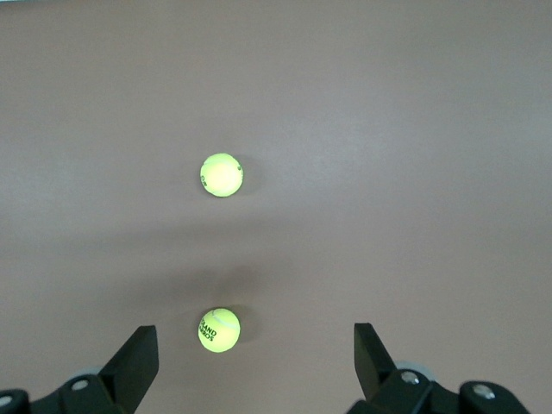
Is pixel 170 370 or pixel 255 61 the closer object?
pixel 255 61

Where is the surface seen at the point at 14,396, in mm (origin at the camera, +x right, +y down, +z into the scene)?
(-77, 55, 97)

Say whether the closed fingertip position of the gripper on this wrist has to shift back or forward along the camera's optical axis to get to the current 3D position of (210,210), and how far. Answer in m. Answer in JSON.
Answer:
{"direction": "forward", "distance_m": 0.402}

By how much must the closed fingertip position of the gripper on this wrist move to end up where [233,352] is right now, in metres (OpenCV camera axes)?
(-0.068, 0.194, 0.421)

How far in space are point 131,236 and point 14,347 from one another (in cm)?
28.5

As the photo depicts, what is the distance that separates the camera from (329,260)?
575mm

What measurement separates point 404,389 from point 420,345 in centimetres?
56.6

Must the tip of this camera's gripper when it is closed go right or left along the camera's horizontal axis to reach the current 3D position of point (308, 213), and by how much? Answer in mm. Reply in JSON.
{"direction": "right", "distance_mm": 62}

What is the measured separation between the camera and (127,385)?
119mm

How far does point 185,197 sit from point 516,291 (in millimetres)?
601

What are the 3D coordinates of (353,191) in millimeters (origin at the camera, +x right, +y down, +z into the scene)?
(127, -28, 566)

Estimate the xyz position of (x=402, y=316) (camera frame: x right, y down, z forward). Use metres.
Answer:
(0.218, 0.189, 0.583)

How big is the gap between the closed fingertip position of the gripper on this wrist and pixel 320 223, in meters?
0.416

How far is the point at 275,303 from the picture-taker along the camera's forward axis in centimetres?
58.0

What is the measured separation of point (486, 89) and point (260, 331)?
56.5cm

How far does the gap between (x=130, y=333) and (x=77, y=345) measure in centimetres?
9.6

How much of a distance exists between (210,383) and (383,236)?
1.311 feet

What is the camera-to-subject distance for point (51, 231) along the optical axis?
56.3 centimetres

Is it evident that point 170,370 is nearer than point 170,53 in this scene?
No

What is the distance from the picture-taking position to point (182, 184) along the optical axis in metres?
0.561

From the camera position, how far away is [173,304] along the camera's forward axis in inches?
22.73

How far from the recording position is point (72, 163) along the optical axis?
555 millimetres

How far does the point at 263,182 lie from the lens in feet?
1.848

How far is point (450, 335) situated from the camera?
58.7 cm
